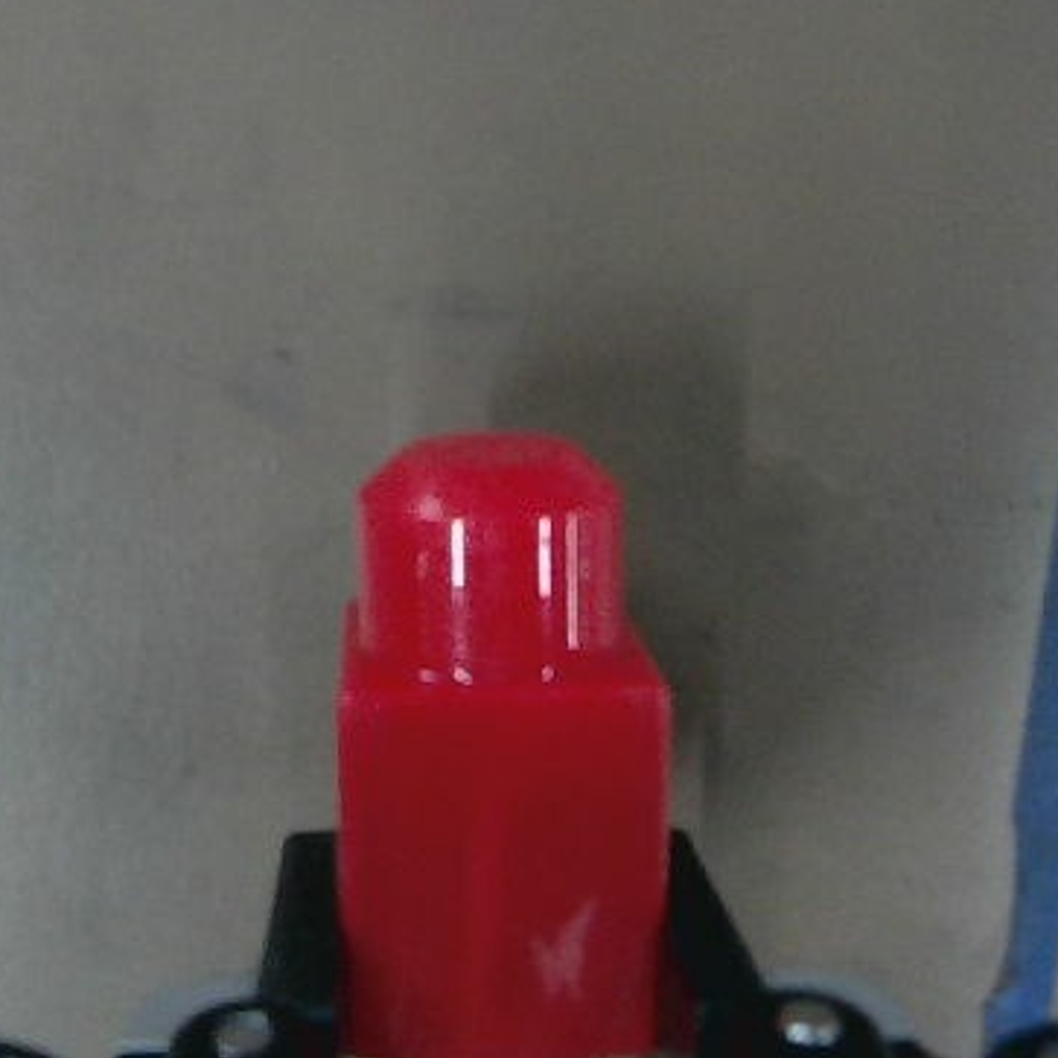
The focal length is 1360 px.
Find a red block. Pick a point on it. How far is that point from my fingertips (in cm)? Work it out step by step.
Where the fingertips would meet: pixel (484, 916), depth ≈ 16.0 cm
Red block: pixel (505, 703), depth ≈ 13.0 cm
Forward = object depth - fingertip depth = 13.0 - 16.0 = -3.0 cm
Right of the fingertips ≈ 0.0 cm
Down from the fingertips ≈ -3.1 cm
Straight-line distance = √(forward² + right² + down²) = √((-3.0)² + 0.0² + (-3.1)²) = 4.3 cm
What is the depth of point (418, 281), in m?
0.166
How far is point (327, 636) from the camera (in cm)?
17.3
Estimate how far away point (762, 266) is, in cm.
16.8
